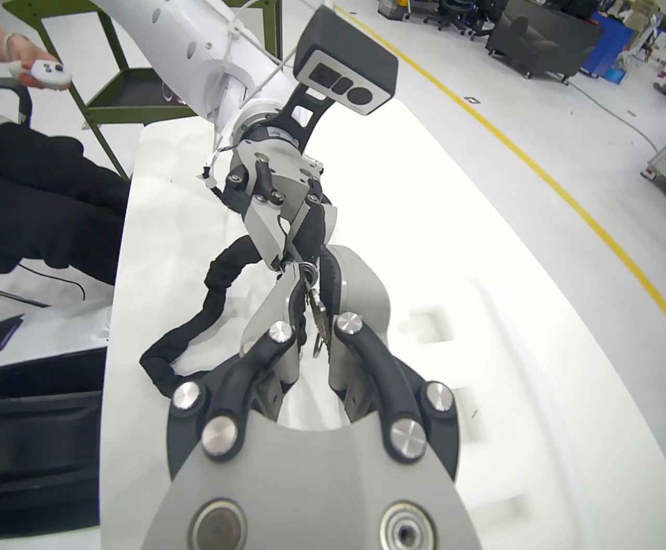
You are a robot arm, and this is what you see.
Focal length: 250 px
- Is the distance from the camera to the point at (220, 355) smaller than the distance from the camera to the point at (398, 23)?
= Yep.
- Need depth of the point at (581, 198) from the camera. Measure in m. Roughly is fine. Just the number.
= 1.52
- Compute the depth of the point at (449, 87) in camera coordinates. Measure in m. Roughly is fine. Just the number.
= 2.33
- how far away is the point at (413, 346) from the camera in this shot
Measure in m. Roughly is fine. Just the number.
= 0.27
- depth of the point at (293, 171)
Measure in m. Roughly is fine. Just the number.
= 0.20
